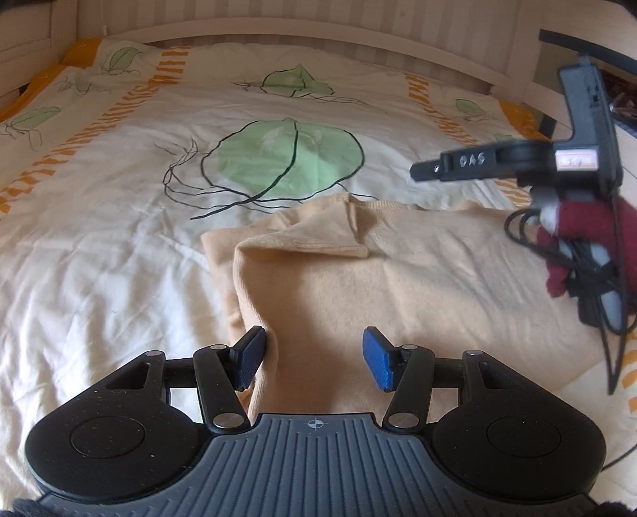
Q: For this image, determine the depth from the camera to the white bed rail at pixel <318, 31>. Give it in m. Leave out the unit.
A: 0.811
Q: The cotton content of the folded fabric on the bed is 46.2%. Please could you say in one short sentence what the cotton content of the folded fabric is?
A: The folded fabric's cotton content is 46.2%.
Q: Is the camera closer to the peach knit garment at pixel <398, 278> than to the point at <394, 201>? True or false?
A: True.
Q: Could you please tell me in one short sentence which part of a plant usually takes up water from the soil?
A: A plant's roots usually take up water from the soil.
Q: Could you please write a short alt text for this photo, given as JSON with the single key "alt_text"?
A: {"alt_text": "A black two-fingered gripper over a peach piece of fabric on a patterned bed, with a gloved hand holding another device at the right."}
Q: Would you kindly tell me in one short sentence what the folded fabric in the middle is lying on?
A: It is lying on white bedding printed with green and orange designs.
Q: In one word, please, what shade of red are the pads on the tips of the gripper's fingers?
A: Blue
